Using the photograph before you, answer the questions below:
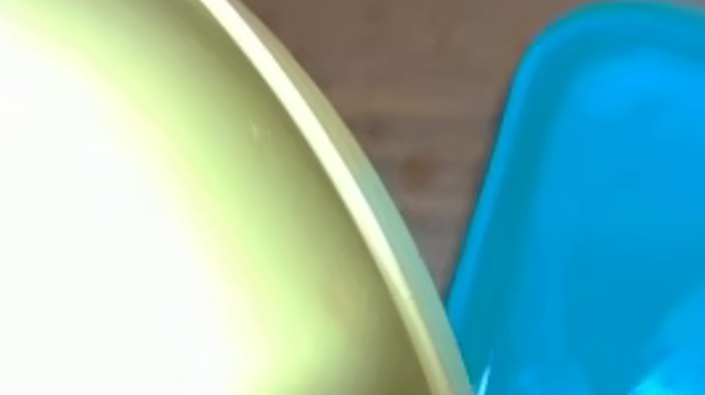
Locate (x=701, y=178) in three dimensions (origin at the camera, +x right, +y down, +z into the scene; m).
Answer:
(0.122, -0.007, 0.287)

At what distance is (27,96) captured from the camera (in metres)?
0.128

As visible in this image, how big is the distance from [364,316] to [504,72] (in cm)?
22.1

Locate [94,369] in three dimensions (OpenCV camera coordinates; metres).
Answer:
(-0.036, 0.025, 0.127)

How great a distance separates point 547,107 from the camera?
29.9 cm

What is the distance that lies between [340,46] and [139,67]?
0.688 ft

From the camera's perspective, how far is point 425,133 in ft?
1.011

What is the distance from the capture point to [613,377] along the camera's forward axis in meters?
0.264

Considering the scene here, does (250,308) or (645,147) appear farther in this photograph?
(645,147)

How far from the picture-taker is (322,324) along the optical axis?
11.3cm

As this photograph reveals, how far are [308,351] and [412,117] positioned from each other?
0.205 metres

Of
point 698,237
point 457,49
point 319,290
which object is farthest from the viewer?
point 457,49

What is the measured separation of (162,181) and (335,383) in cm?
3.6

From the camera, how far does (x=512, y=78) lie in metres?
0.314

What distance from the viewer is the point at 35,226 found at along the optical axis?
13.0cm

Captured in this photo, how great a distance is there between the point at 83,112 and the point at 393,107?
0.644 ft

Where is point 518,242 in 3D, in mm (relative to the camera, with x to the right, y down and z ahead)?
(56, 15, 283)

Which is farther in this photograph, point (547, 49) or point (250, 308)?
point (547, 49)

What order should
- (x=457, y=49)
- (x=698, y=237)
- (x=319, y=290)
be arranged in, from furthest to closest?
(x=457, y=49), (x=698, y=237), (x=319, y=290)

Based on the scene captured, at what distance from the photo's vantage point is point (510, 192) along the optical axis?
28.3 cm

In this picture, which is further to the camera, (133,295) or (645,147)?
(645,147)

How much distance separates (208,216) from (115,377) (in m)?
0.028

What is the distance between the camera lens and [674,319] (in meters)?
0.269
